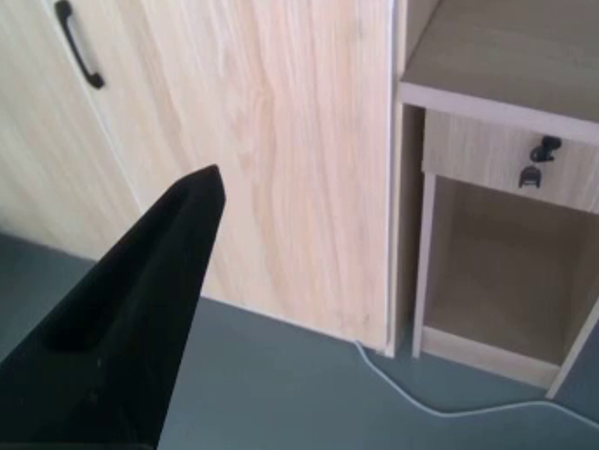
Question: The spot at [476, 129] is how far from the camera? Answer in a sentence.
Answer: It's about 57.0 cm away.

Question: What depth would a depth sensor at the camera report for the spot at [291, 91]? Answer in a sentence.
Answer: Its depth is about 62.5 cm.

Question: Find the distance between the spot at [80, 386] and the spot at [291, 91]. Tell me briefly.
Answer: Around 56.7 cm, point to point.

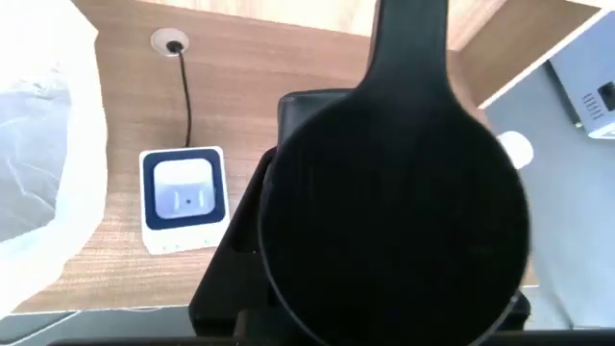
Question: The spot at [49, 210] is how far from the camera? Answer in a sentence.
Answer: It's about 37.3 cm away.

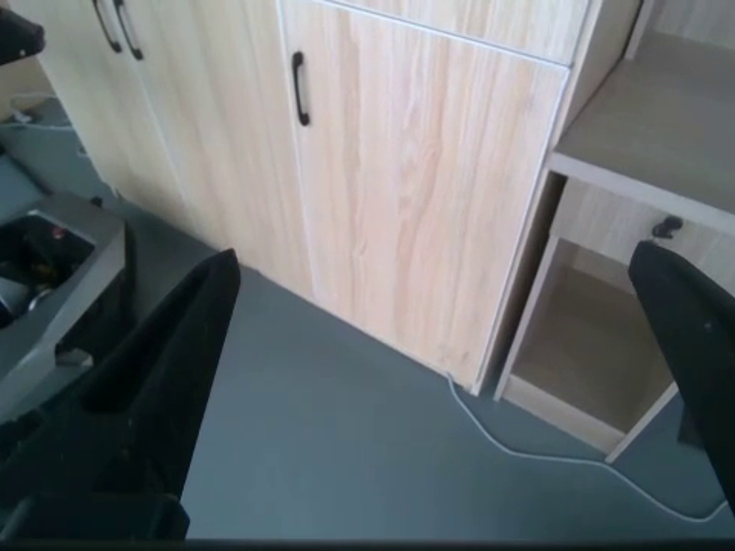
Question: The spot at [29, 348] is how far from the camera? Answer in a sentence.
Answer: It's about 92.6 cm away.

